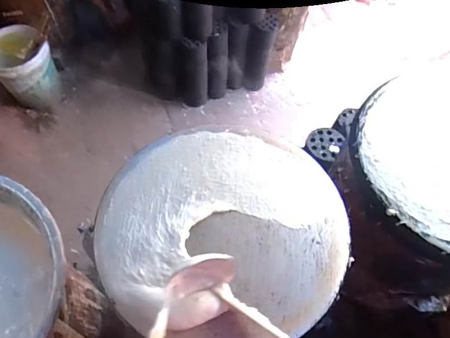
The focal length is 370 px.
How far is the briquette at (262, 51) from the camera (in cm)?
158.2
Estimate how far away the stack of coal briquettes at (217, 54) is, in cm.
155.9
